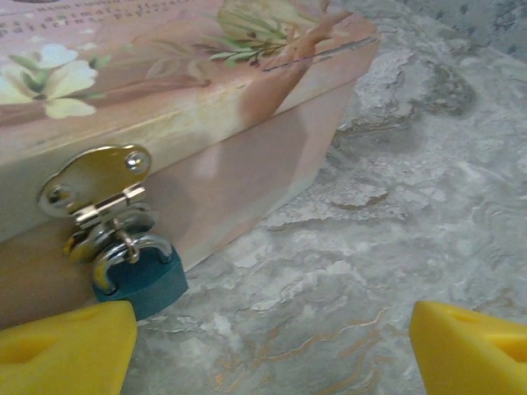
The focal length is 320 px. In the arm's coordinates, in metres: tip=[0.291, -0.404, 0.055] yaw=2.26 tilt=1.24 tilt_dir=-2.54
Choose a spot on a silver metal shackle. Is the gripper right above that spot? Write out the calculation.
Silver metal shackle: pixel (153, 240)
Spot straight below the gripper: (245, 357)
Gap right in the picture ≈ -0.035 m
Gap up in the picture ≈ 0.012 m
Picture right, in the arm's axes = (cos(yaw), sin(yaw)) = (cos(2.26), sin(2.26)) = (-0.636, 0.772)
Picture up, in the arm's axes = (-sin(yaw), cos(yaw)) = (-0.772, -0.636)
Move = gap right × picture right + gap up × picture up = -0.035 × (-0.636, 0.772) + 0.012 × (-0.772, -0.636) = (0.013, -0.035) m
New position = tip + move = (0.291, -0.404) + (0.013, -0.035) = (0.304, -0.439) m
Length of the move = √(0.013² + (-0.035)²) = 0.037 m
Lined up (within 0.02 m)? 0.037 ≥ 0.02, so no
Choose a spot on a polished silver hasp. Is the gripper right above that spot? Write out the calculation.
Polished silver hasp: pixel (95, 185)
Spot straight below the gripper: (245, 357)
Gap right in the picture ≈ -0.045 m
Gap up in the picture ≈ 0.008 m
Picture right, in the arm's axes = (cos(yaw), sin(yaw)) = (cos(2.26), sin(2.26)) = (-0.636, 0.772)
Picture up, in the arm's axes = (-sin(yaw), cos(yaw)) = (-0.772, -0.636)
Move = gap right × picture right + gap up × picture up = -0.045 × (-0.636, 0.772) + 0.008 × (-0.772, -0.636) = (0.022, -0.040) m
New position = tip + move = (0.291, -0.404) + (0.022, -0.040) = (0.313, -0.444) m
Length of the move = √(0.022² + (-0.040)²) = 0.046 m
Lined up (within 0.02 m)? 0.046 ≥ 0.02, so no
